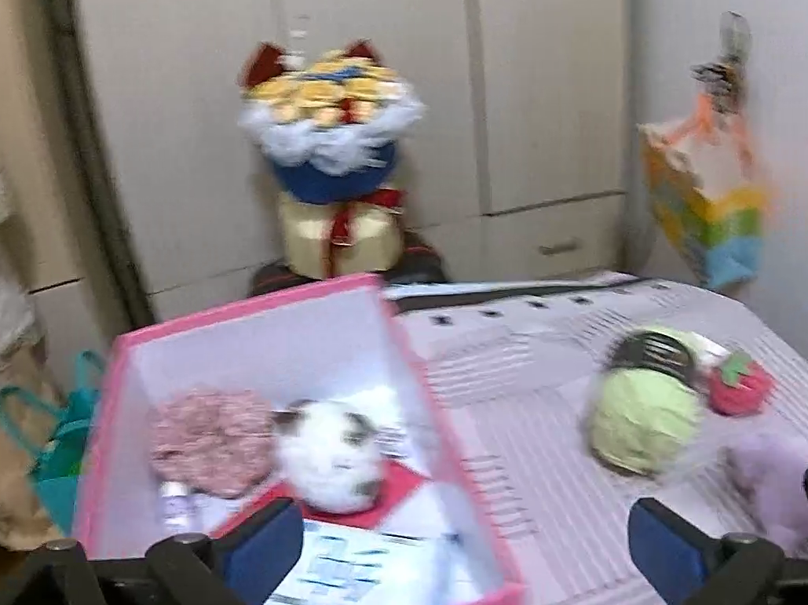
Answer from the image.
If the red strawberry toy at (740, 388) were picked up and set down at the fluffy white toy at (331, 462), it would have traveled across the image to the left.
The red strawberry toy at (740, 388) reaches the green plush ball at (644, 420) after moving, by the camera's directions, 4.2 in left, 0.7 in down and 2.6 in back.
